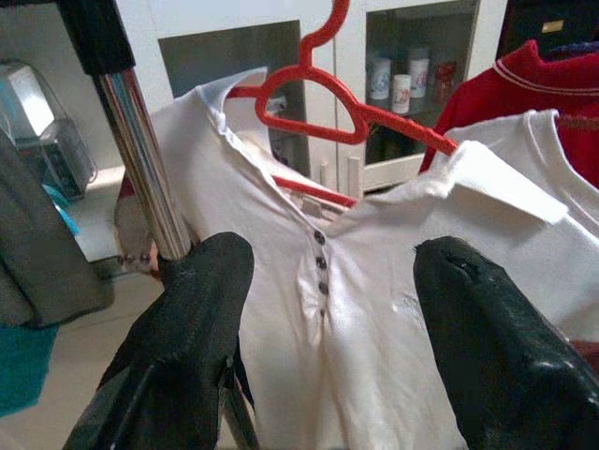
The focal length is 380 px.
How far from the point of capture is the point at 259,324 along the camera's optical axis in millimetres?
343

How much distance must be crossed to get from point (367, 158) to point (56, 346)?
1.04 metres

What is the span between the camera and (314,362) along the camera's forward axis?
1.069 feet

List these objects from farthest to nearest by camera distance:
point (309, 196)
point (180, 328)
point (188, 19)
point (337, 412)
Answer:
point (188, 19), point (337, 412), point (309, 196), point (180, 328)

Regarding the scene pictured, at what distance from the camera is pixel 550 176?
0.887 ft

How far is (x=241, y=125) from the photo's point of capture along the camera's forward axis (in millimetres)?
251

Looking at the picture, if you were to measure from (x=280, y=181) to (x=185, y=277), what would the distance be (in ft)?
0.60

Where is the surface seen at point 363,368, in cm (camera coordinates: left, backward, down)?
(-4.7, -29.2, 11.0)

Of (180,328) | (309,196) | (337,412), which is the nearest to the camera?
(180,328)

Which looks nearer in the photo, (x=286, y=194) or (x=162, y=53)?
(x=286, y=194)

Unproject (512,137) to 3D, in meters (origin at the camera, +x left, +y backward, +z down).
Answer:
(-0.162, -0.295, -0.067)

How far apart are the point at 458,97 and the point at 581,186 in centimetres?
15.0

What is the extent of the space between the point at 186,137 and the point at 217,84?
0.132 ft

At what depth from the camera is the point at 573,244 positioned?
0.570ft

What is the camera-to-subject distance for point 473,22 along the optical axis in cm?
80.0

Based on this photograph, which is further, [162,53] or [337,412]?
[162,53]

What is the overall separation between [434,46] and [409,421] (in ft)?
2.80

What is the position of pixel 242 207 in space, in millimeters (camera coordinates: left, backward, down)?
(41, -270, -11)

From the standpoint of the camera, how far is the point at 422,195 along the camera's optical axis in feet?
0.62

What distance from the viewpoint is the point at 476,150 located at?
176 millimetres

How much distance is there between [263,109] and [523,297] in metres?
0.20

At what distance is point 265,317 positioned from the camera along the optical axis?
1.094 feet

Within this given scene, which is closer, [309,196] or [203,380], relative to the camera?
[203,380]
